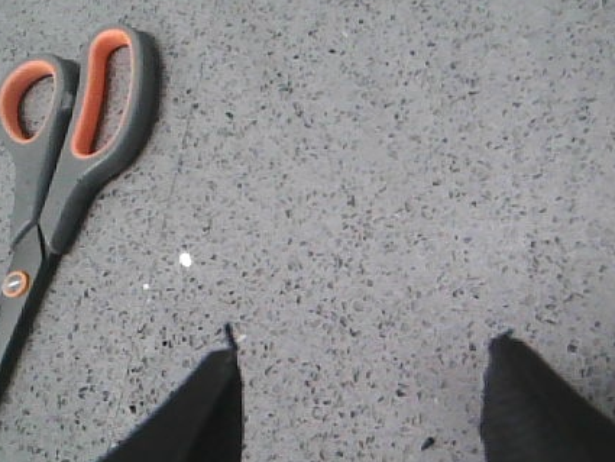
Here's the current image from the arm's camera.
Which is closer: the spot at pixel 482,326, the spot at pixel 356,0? The spot at pixel 482,326
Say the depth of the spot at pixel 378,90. 27.6 centimeters
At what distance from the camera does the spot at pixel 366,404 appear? 23.2 centimeters
